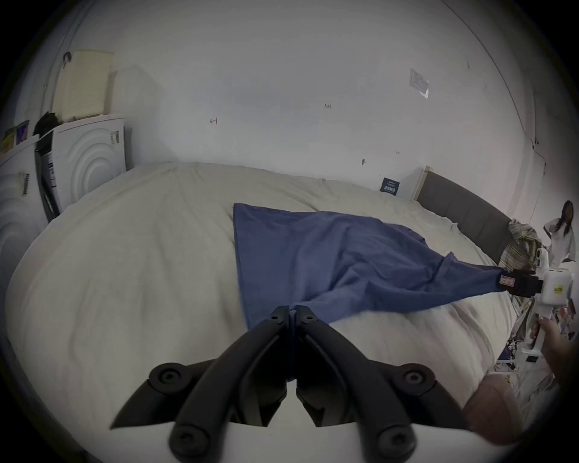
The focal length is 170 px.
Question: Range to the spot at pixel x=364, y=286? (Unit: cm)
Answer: 27 cm

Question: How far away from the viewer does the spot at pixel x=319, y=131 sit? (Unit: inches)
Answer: 36 in

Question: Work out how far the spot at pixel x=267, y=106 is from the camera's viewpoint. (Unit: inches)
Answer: 31 in

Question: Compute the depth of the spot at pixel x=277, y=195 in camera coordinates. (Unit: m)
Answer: 0.58 m

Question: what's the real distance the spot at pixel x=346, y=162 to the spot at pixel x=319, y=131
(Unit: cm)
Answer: 27 cm

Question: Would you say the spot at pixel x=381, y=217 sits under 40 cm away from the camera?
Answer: No

